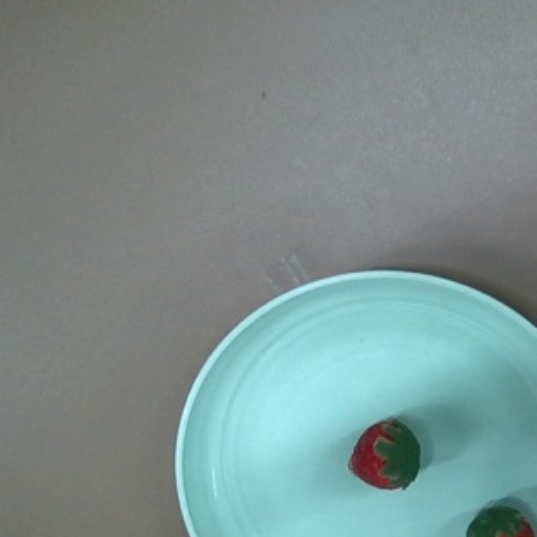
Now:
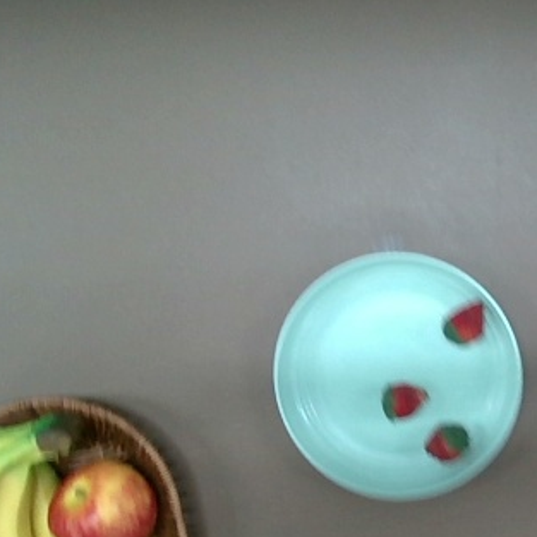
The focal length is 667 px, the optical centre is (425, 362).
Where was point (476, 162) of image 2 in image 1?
[377, 68]
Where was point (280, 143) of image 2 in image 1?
[51, 177]
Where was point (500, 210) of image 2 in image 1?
[452, 136]
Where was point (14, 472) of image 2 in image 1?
out of view
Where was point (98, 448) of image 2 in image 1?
out of view
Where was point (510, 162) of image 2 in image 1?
[436, 42]
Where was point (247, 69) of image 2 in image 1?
out of view
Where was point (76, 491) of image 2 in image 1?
out of view
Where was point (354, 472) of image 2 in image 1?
out of view
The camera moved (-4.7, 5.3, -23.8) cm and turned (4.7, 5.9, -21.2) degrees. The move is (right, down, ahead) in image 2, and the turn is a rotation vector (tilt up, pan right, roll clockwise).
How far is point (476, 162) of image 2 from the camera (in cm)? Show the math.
In image 1: (377, 68)
Lens distortion: small
Corrected for the turn = (377, 68) rotated by (-4.7, -5.9, 21.2) degrees = (409, 119)
Parallax in x = 409 - 476 = -67 px
Pixels from centre = 409 - 425 = -16 px
Depth = (focal length * move right - pixels from centre * move ahead) / parallax = (667 * (-4.7) - (-16) * (-23.8)) / (-67) = (-3134.9 - 380.8) / (-67) = -3515.7 / (-67) = 52.5 cm
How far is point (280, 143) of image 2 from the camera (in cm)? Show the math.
In image 1: (51, 177)
Lens distortion: small
Corrected for the turn = (51, 177) rotated by (-4.7, -5.9, 21.2) degrees = (57, 86)
Parallax in x = 57 - 280 = -223 px
Pixels from centre = 57 - 425 = -368 px
Depth = (focal length * move right - pixels from centre * move ahead) / parallax = (667 * (-4.7) - (-368) * (-23.8)) / (-223) = (-3134.9 - 8758.4) / (-223) = -11893.3 / (-223) = 53.3 cm
